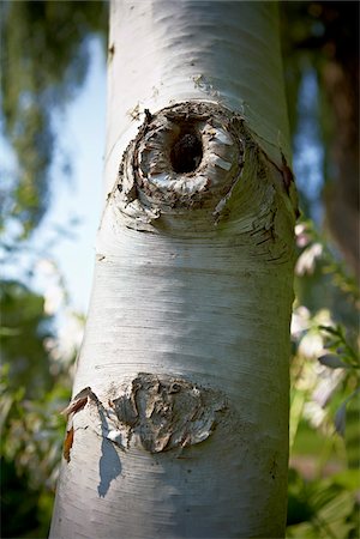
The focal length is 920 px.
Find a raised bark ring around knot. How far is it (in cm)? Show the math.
Location: (179, 167)
Opposite edges: (125, 223), (232, 113)
Apparent size = √((232 − 125)² + (223 − 113)²) = 153 px
True size ≈ 14.8 cm
Distance from the camera = focal length × true size ÷ apparent size = 920 × 14.8 ÷ 153 = 89.0 cm
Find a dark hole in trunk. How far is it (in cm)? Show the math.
Location: (186, 151)
Opposite edges: (180, 173), (192, 129)
Apparent size = √((192 − 180)² + (173 − 129)²) = 46 px
True size ≈ 4.5 cm
Distance from the camera = focal length × true size ÷ apparent size = 920 × 4.5 ÷ 46 = 90.0 cm
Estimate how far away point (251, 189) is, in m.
0.886
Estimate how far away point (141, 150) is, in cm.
89.0
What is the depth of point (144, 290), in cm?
87.7
